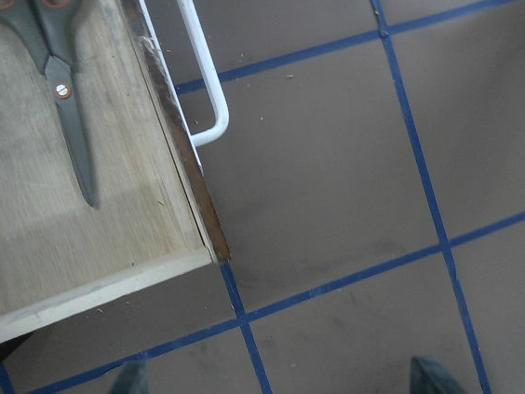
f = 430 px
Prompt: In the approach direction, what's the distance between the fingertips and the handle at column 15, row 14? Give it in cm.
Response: In the gripper's forward direction, the gap from the tips to the handle at column 15, row 14 measures 14.2 centimeters.

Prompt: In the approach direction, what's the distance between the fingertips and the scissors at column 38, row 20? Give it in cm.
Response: In the gripper's forward direction, the gap from the tips to the scissors at column 38, row 20 measures 14.8 centimeters.

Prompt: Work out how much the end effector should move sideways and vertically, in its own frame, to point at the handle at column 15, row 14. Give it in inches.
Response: The sideways and vertical offset from the gripper's axis to the handle at column 15, row 14 is 6.5 inches to the left and 6.9 inches up.

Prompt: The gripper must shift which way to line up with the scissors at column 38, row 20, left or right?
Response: To line up with the scissors at column 38, row 20, the gripper must shift left.

